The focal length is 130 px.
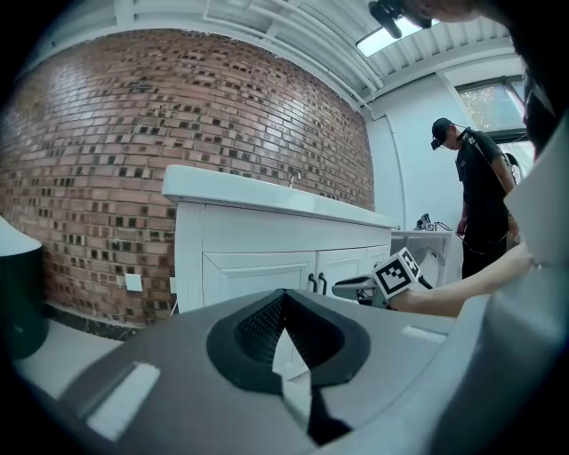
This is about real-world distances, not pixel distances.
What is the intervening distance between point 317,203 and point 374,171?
1875mm

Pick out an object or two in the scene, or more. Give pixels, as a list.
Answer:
- person [480,195]

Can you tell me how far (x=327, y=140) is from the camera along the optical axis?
3.644 ft

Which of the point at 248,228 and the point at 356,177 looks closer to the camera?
the point at 248,228

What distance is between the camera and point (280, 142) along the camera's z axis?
849mm

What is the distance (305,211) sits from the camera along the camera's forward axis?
0.299 m

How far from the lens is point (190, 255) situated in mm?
214

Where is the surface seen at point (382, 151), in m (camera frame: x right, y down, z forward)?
(1.355, -1.020, 1.470)

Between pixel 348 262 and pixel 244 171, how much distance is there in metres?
0.697

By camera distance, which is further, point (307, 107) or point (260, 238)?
point (307, 107)

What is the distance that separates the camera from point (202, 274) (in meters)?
0.224

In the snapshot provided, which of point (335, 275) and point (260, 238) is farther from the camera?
point (335, 275)

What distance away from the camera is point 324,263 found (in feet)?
1.262

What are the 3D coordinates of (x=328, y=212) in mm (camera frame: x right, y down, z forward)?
(113, -32, 335)

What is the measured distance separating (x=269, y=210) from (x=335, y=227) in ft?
0.773

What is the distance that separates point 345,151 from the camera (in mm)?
1262

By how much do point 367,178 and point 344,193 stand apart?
2.075 feet

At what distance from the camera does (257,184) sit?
0.235 metres
